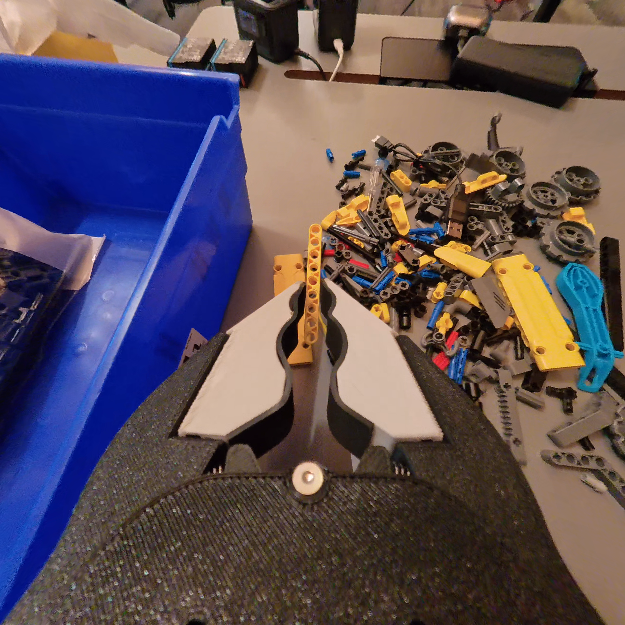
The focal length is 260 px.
**Work out how far the grey table located at [291, 135] is from the camera's viewpoint.**
I'd estimate 28.0 cm.

**Work out how far the blue bin located at [189, 209] is from the camera's viewpoint.**
I'd estimate 11.3 cm.

**Work out how far the booklet located at [30, 297] is from the camera's viewpoint.**
I'd estimate 17.7 cm.

